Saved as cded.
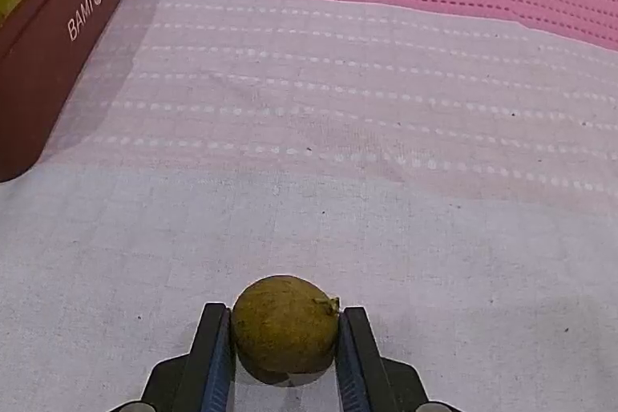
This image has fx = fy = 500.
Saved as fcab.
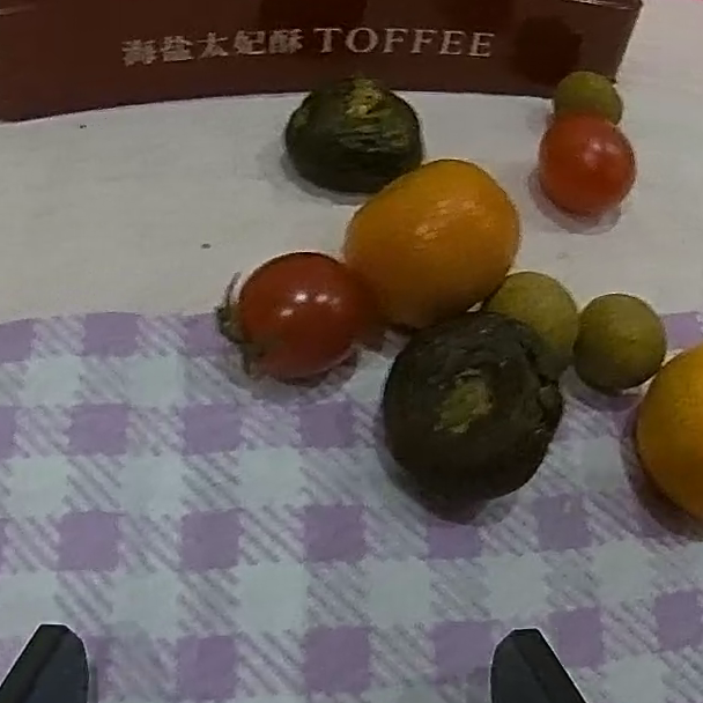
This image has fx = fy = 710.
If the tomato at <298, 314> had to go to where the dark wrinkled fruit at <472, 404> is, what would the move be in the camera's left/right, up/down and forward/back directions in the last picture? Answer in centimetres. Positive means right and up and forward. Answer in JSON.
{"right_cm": 3.4, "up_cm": -1.9, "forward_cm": -1.0}
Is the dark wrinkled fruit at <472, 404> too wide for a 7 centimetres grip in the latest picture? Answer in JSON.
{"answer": false}
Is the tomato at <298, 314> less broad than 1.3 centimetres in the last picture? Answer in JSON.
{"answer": false}
